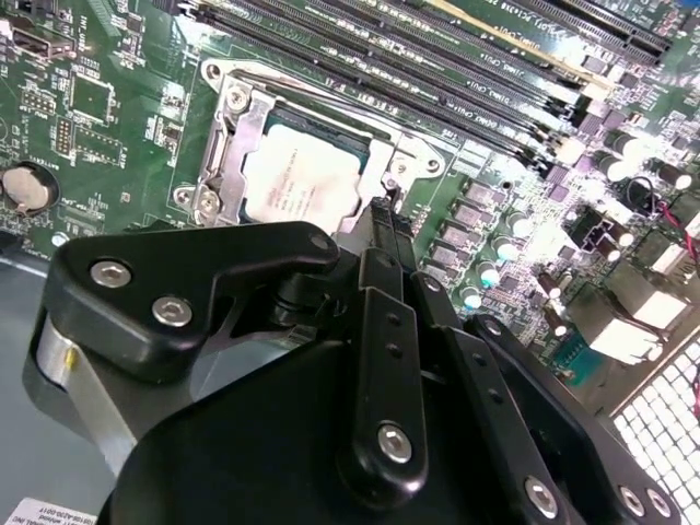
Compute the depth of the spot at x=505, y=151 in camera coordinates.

17.2 centimeters

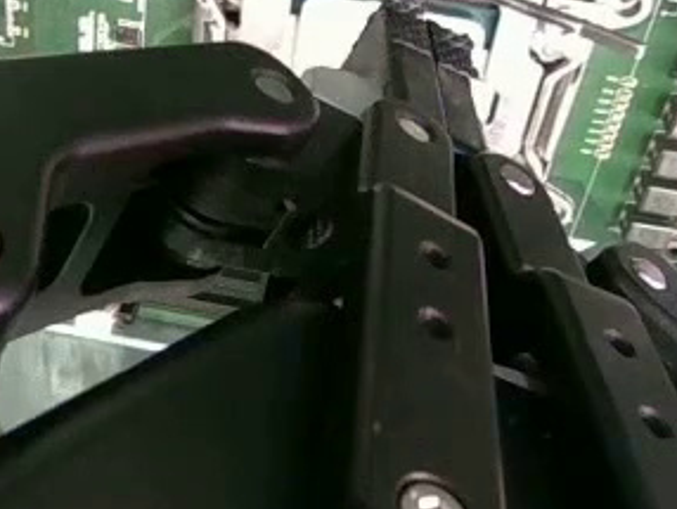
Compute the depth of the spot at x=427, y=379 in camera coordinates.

7.6 centimeters

